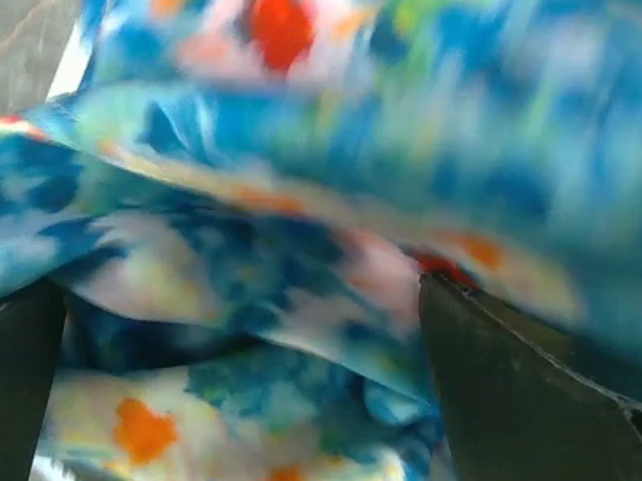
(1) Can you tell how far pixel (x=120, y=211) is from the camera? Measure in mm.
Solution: The depth is 125mm.
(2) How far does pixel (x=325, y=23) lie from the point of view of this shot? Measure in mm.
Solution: Maybe 104mm.
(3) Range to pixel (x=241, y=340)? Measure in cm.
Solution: About 14.8cm from the camera.
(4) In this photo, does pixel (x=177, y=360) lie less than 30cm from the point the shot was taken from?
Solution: Yes
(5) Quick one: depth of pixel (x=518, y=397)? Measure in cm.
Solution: That's 10.1cm.
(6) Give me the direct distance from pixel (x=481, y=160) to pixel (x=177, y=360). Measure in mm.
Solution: Roughly 84mm.
